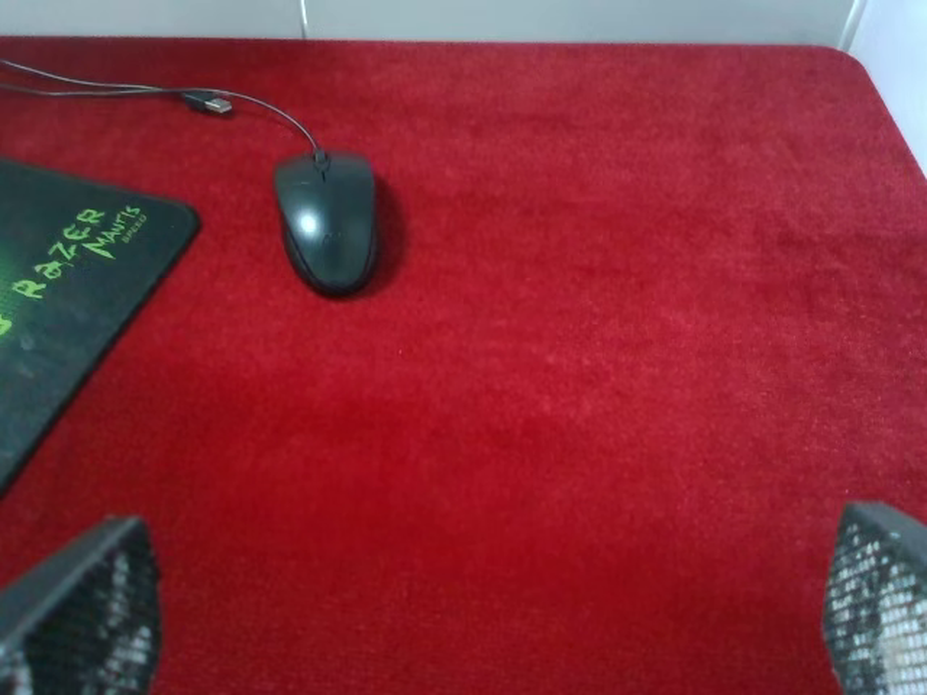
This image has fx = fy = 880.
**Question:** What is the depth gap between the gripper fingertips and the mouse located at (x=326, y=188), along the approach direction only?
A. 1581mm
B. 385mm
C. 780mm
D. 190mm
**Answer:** B.

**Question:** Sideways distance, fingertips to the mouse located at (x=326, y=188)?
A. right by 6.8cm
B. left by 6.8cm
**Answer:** B.

